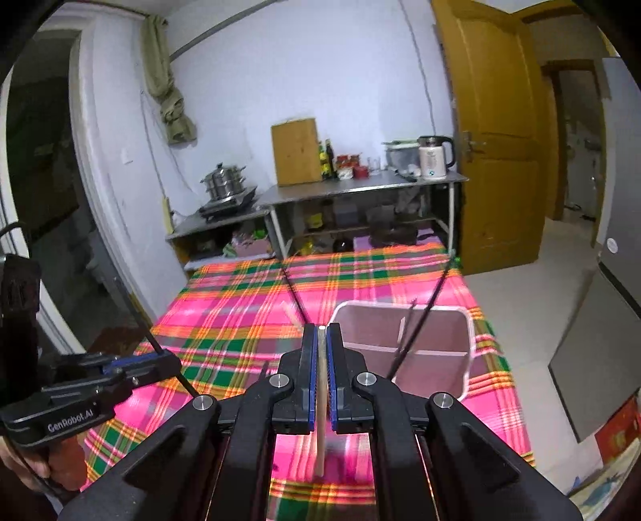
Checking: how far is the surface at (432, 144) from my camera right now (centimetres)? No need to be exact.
107
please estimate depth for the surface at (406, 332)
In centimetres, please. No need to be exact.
26
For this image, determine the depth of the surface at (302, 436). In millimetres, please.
271
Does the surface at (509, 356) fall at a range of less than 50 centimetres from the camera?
No.
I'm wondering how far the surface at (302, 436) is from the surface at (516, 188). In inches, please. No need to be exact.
70
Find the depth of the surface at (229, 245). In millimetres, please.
1487
